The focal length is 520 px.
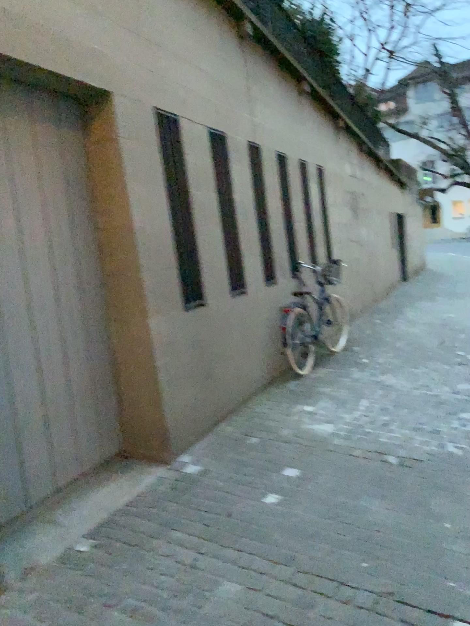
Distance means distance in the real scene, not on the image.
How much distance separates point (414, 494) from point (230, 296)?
244 centimetres

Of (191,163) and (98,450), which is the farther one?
(191,163)

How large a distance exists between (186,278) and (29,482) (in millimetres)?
1790

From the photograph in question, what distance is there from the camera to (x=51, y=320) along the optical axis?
9.90 ft

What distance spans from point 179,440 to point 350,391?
1636mm

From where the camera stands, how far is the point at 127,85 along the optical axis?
3.38 meters

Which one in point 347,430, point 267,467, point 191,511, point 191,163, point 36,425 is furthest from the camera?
point 191,163

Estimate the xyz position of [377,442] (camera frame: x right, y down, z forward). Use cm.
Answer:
(93, 89, 338)

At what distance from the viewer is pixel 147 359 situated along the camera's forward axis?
132 inches

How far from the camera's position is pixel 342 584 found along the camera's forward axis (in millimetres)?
2080

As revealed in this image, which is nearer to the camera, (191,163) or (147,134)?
(147,134)

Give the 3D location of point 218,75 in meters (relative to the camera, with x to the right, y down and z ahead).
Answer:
(-0.15, -2.09, 4.71)

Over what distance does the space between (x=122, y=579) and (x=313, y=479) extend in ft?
3.97

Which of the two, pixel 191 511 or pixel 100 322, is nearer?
pixel 191 511

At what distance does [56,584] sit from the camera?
7.19 feet

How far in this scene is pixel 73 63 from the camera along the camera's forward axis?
2.93 meters

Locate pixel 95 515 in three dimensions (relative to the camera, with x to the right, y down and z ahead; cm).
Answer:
(-72, 110, 272)

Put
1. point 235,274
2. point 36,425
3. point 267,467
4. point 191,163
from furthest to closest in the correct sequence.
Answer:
point 235,274 → point 191,163 → point 267,467 → point 36,425

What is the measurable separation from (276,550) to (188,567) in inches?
15.6

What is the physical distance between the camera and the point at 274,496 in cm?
279

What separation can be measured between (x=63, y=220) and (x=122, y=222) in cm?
35

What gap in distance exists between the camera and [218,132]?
4.66 m

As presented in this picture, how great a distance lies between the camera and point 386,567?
2.16 m
